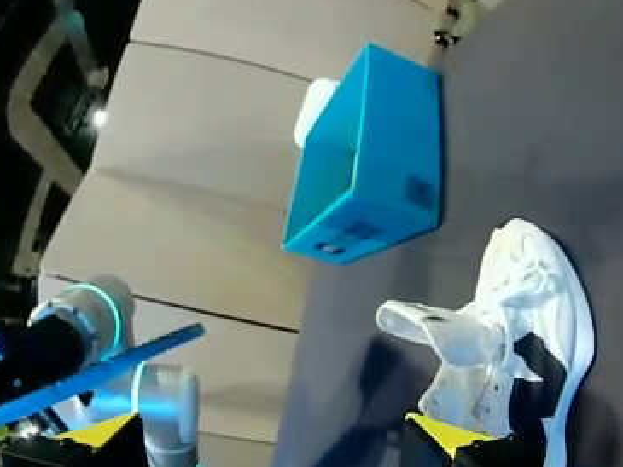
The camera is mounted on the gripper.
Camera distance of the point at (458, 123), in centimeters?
50.3 centimeters
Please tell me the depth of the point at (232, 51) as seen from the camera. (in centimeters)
189.9 centimeters
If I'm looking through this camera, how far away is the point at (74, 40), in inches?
156.0 inches
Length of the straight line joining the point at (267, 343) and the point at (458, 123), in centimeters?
145.6 centimeters
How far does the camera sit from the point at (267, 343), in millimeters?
1695 millimeters
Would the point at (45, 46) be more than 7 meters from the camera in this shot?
No
